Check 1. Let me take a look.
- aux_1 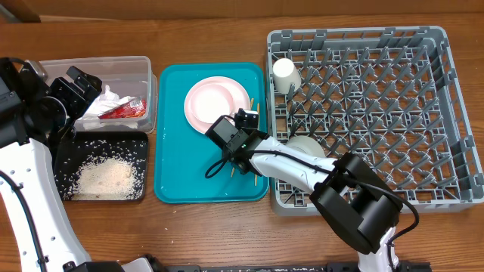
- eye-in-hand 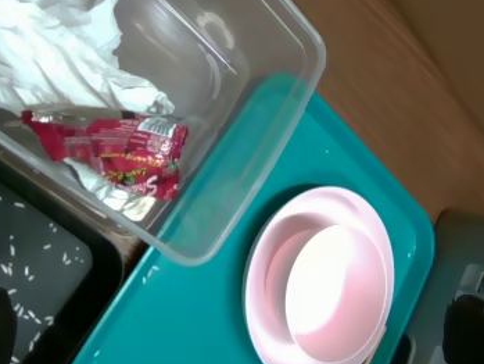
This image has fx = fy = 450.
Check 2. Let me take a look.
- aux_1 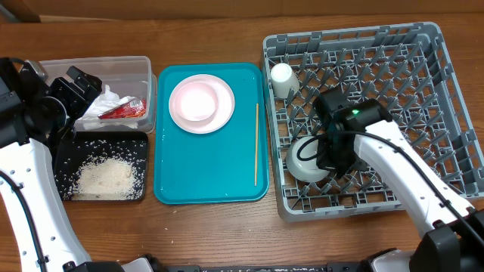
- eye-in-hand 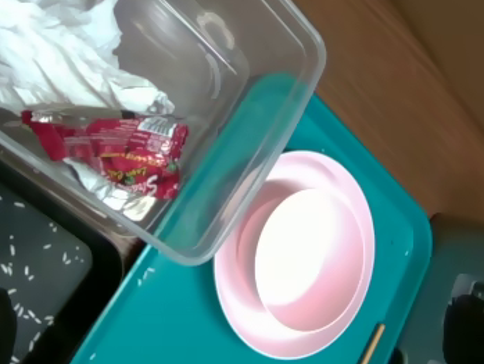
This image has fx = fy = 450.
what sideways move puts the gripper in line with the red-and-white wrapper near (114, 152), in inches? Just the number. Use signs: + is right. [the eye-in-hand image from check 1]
-3
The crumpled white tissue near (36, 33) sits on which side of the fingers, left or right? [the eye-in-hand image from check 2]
left
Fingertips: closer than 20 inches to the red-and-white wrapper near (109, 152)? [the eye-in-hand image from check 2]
Yep.
